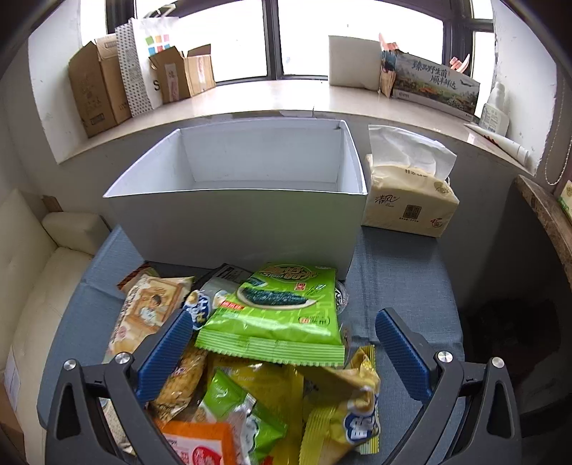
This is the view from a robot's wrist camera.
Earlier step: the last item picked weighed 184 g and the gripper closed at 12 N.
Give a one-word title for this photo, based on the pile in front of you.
Packets

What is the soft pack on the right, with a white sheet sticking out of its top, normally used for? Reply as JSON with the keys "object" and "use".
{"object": "tissue pack", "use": "wiping hands, faces or surfaces"}

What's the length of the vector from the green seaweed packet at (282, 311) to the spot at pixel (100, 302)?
29.4 cm

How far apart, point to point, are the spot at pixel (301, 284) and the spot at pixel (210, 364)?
10.4 cm

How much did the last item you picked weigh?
184 g

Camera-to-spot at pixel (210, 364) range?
15.9 cm

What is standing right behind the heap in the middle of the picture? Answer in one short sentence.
It is an open, empty-looking box that is white inside and grey on its front.

